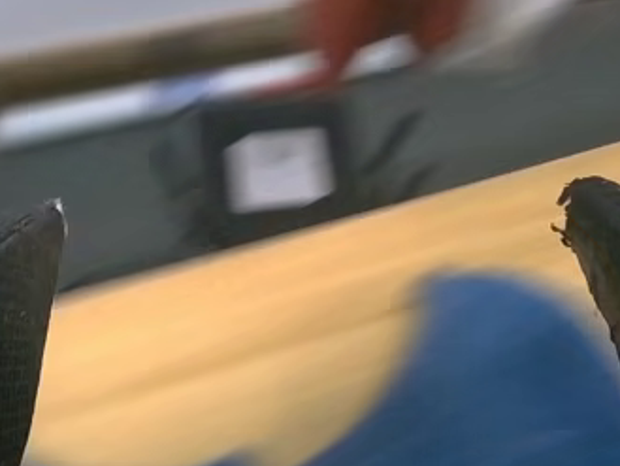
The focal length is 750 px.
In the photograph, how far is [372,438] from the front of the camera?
0.624ft

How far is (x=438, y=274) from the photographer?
22.0 cm

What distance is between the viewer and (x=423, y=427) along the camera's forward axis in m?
0.19

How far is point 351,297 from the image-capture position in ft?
0.72

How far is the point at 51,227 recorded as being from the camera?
9.2 cm

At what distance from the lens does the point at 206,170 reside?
951 mm

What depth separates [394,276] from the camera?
0.726 ft

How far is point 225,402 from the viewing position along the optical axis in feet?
0.67

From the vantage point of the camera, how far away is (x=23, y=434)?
0.270 feet
